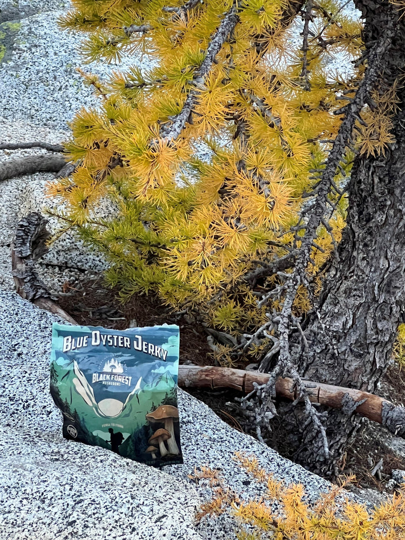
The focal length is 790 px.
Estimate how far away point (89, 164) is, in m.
1.155
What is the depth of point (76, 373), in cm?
105.0
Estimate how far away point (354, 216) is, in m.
1.272
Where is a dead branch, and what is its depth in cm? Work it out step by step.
Position in the image: (306, 248)
Edges: (261, 439), (387, 28)
Apparent span = √((387 - 261)² + (439 - 28)²) = 430 px
Physical span ≈ 63.4 cm
Depth = focal length × physical span / apparent span = 790 × 63.4 / 430 = 116.5 cm
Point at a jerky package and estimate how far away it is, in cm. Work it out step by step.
Position in the image: (119, 390)
Edges: (55, 323), (181, 462)
Apparent span = √((181 - 55)² + (462 - 323)²) = 188 px
Physical span ≈ 24.9 cm
Depth = focal length × physical span / apparent span = 790 × 24.9 / 188 = 104.6 cm
